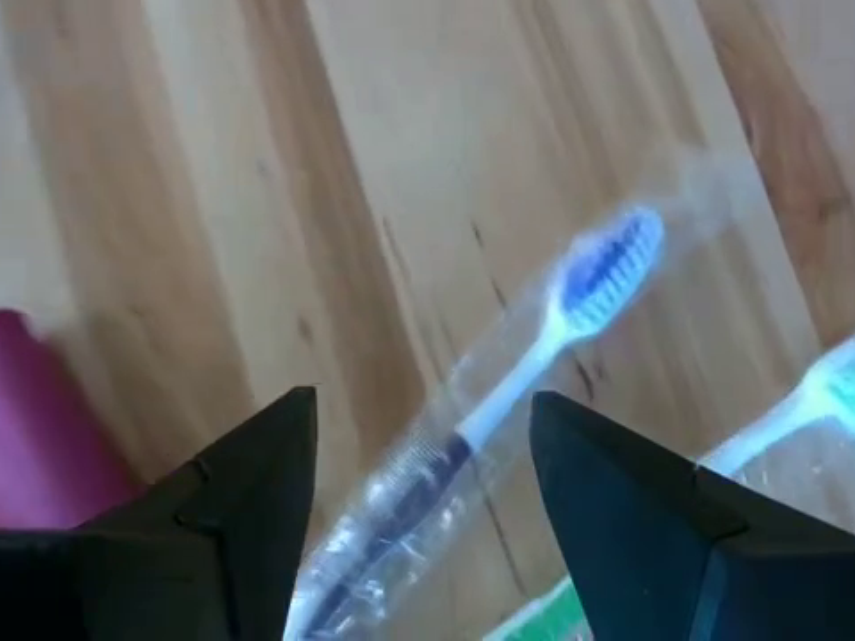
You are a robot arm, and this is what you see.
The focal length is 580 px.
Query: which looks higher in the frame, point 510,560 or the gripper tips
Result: the gripper tips
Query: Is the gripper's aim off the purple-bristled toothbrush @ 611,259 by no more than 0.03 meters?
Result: no
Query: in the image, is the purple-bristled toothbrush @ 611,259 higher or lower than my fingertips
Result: higher
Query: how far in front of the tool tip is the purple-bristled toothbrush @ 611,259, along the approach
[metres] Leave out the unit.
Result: 0.033
